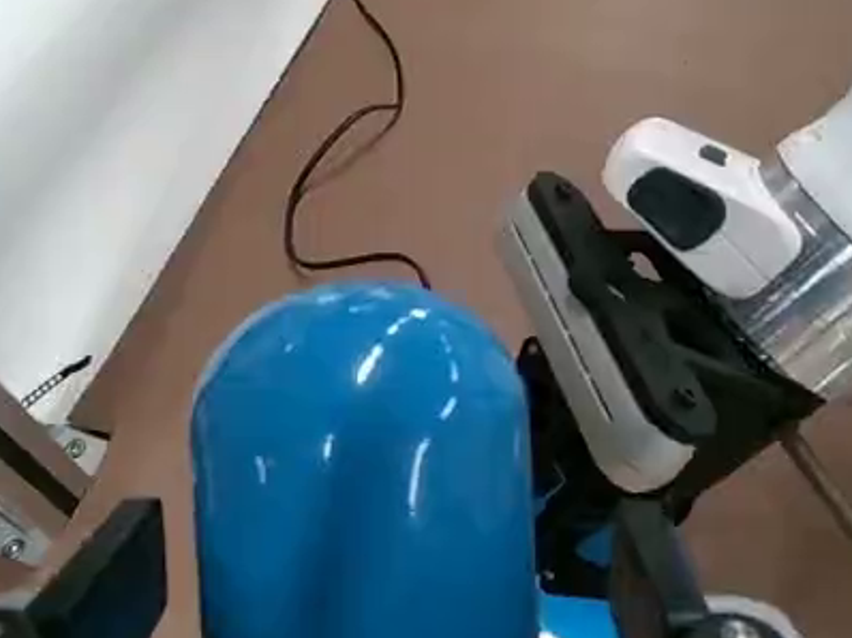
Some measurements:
Before approaching the blue lampshade at (364, 517), the arm must first move 0.1 cm to the left and 1.7 cm up.
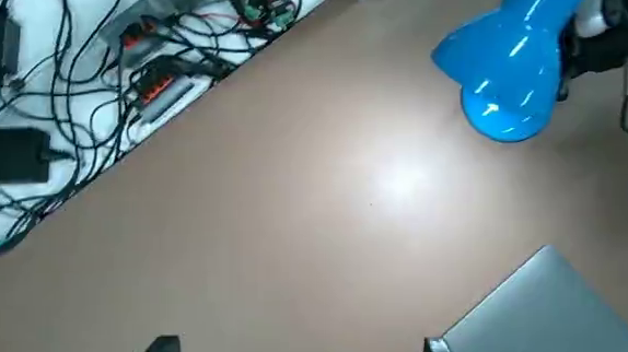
Before approaching the blue cone lampshade at (523, 59), the arm must first move 15.8 cm to the right and 14.2 cm up.
